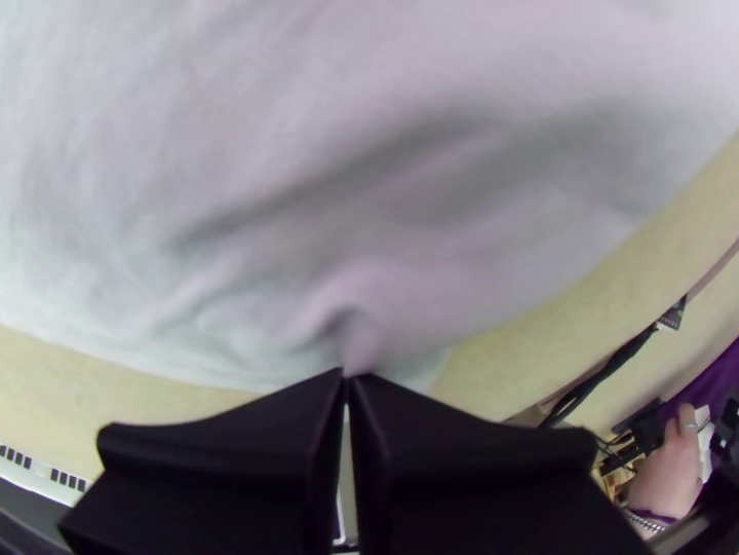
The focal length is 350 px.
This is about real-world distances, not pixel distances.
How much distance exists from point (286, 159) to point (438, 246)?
1.69 inches

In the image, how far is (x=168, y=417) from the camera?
13.1cm

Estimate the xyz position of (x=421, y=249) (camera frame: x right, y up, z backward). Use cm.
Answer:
(1.3, 0.7, -8.7)

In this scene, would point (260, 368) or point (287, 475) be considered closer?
point (287, 475)

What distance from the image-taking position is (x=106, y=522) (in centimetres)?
2.7

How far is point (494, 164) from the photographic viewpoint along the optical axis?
2.85 inches

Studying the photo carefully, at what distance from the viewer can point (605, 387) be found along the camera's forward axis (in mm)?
212

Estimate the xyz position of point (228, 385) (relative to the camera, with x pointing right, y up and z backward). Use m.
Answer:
(-0.050, -0.039, -0.115)

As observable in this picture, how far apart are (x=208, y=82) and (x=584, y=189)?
92mm

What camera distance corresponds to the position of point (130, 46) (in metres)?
0.041

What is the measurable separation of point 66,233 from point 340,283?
0.238ft

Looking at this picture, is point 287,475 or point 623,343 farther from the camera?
point 623,343

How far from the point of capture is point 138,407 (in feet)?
0.403

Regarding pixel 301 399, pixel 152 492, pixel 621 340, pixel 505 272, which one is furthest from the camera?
pixel 621 340

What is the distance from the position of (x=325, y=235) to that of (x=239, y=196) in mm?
22

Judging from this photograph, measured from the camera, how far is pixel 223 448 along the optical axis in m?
0.037

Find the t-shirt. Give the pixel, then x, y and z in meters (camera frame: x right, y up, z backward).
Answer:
(309, 206), at (-0.012, 0.015, -0.073)

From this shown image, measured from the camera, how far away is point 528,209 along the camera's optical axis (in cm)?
8.3
